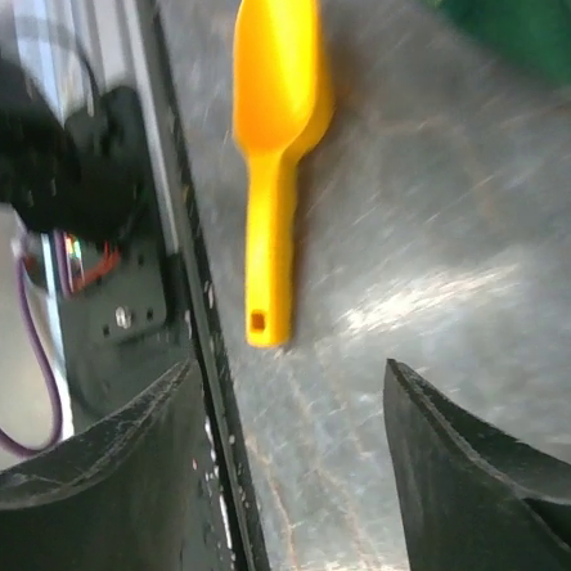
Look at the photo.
Operator: Is the gap between the fingertips and the scoop smaller than 50 centimeters? Return a boolean.
Robot: true
